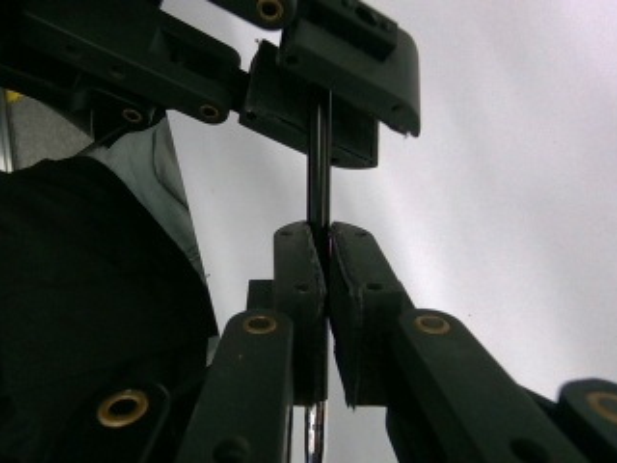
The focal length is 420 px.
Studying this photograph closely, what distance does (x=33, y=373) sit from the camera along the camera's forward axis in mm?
220

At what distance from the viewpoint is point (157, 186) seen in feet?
1.04

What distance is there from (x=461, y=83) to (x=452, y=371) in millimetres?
158

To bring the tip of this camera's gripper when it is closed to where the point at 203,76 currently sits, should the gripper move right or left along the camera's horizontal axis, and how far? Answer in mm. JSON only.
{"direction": "left", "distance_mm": 31}

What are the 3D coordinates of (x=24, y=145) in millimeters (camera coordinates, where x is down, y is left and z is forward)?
(-207, 684, 957)

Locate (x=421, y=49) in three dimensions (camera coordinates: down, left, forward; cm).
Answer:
(-8.3, -5.1, 19.3)

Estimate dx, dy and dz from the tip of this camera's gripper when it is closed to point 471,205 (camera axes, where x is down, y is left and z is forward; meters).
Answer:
(-0.019, -0.065, 0.064)

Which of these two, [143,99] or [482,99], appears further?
[482,99]

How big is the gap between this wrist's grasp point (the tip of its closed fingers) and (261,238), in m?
0.09

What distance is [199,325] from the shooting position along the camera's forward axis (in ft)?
0.93

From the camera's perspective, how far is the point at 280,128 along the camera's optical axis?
96 millimetres

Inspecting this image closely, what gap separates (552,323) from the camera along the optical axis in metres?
0.16

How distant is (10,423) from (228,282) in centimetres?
14.4

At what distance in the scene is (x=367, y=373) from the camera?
7.6cm

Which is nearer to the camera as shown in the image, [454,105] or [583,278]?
[583,278]

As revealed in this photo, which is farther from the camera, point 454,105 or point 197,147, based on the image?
point 197,147

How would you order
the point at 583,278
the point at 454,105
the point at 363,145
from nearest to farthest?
the point at 363,145 < the point at 583,278 < the point at 454,105

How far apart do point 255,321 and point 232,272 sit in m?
0.13

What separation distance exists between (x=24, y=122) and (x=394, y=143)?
108.8 centimetres

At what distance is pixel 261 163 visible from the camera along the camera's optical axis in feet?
0.67

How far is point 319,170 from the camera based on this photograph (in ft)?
0.29

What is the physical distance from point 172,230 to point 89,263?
6.6 centimetres

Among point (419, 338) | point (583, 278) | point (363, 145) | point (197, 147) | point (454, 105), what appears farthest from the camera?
point (197, 147)

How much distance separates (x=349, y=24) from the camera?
0.251ft

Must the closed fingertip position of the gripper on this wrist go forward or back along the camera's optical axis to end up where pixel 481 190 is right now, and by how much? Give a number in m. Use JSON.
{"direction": "forward", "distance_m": 0.064}

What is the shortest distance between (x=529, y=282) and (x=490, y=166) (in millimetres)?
49

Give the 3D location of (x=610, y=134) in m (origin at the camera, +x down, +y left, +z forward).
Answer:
(-0.037, -0.115, 0.167)
